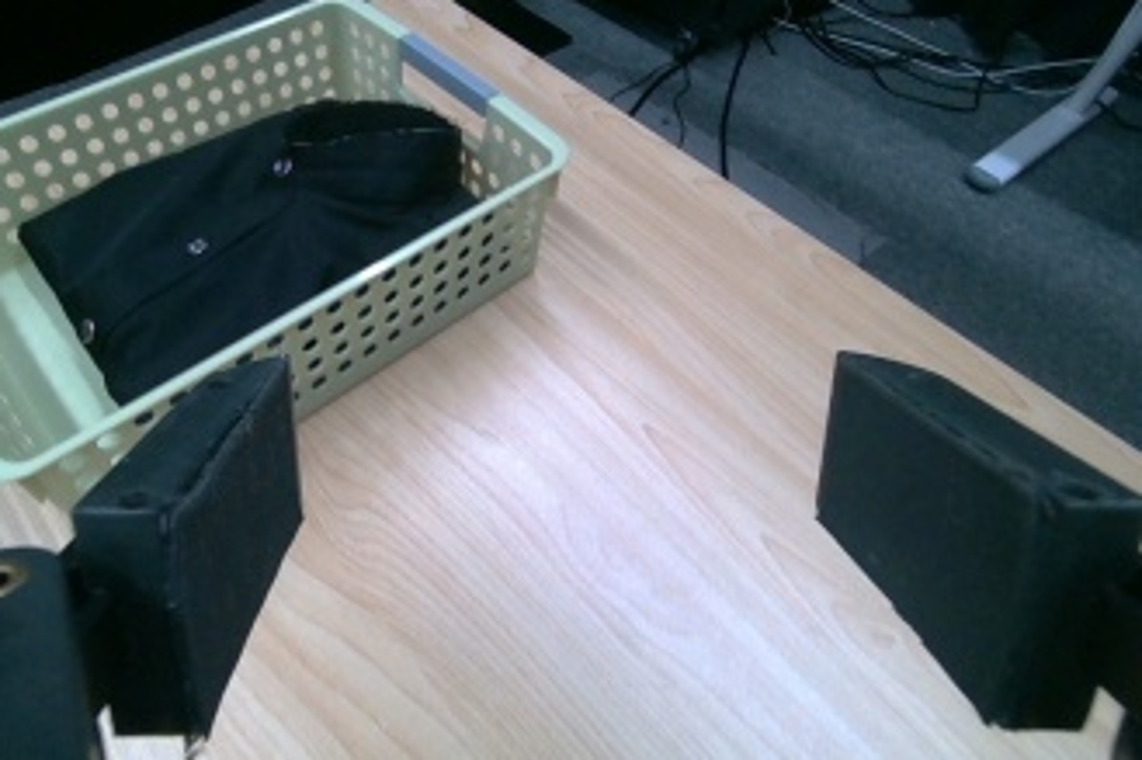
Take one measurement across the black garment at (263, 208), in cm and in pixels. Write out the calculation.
Real span ≈ 22.7 cm
Edge pixels: (70, 314), (436, 115)
Apparent span = sqrt((436 - 70)^2 + (314 - 115)^2) = 417 px
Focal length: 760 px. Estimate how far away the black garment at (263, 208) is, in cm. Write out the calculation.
Depth = focal length * real span / apparent span = 760 * 22.7 / 417 = 41.4 cm
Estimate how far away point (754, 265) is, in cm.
45.1
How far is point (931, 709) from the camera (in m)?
0.305
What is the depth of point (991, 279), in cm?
135.9
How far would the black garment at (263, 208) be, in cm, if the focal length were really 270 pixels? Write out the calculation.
Depth = focal length * real span / apparent span = 270 * 22.7 / 417 = 14.7 cm
